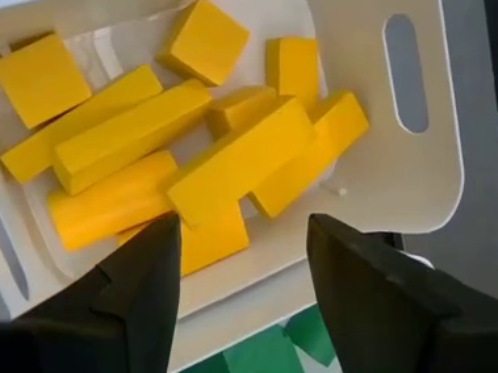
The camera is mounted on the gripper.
Lining up with the green block at column 306, row 330 — what's the left/right and up/down move for the gripper? Answer: Right: 2.3 in, down: 5.3 in
The yellow bar block at column 137, row 87: how far in front of the fingers, along the direction the hand points? Answer: About 3.9 in
Tell me whether the jaws would still fall short of the green block at column 306, row 330 once pushed 2 in along their axis. Reply YES or NO. Answer: YES
Per the end effector's camera, does it need to go up or down to point at the yellow bar block at column 137, row 87? Answer: Up
quick check: the yellow bar block at column 137, row 87 left or right of the tool tip Answer: Left
